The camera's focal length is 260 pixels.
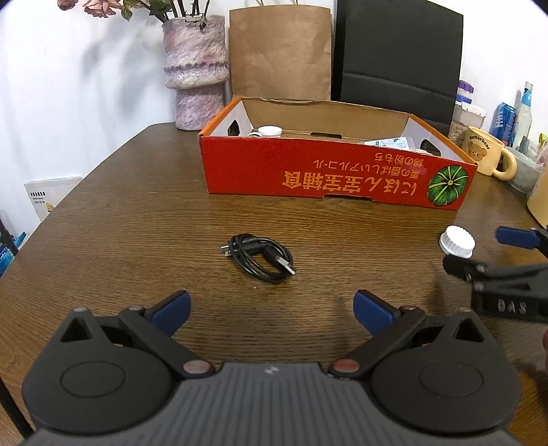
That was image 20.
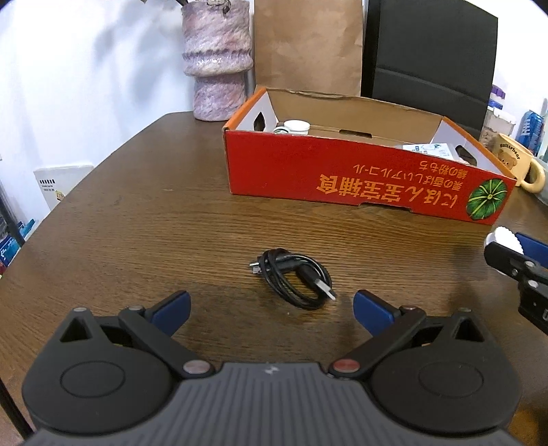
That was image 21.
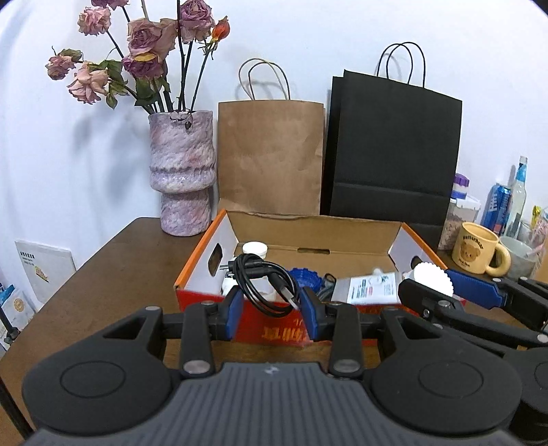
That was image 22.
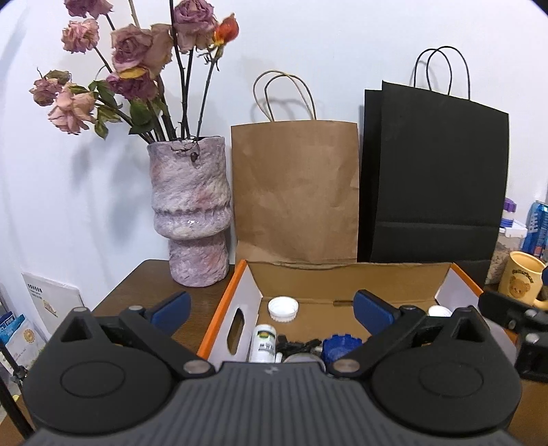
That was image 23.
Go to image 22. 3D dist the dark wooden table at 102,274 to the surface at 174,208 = 7 inches
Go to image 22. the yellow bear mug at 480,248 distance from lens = 15 inches
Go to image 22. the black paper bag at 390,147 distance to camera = 16 inches
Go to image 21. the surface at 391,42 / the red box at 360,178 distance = 12 inches
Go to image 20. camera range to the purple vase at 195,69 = 16 inches
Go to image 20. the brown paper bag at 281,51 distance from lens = 16 inches
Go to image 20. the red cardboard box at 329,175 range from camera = 10 inches
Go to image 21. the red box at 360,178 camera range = 9 inches
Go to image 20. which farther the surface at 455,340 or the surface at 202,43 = The surface at 202,43
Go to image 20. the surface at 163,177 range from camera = 13 inches
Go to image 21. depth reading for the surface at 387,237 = 9 inches
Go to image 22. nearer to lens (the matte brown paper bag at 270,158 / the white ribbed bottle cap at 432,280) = The white ribbed bottle cap
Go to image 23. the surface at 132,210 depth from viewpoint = 20 inches
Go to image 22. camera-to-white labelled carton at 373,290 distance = 11 inches
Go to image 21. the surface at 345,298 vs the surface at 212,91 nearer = The surface at 345,298
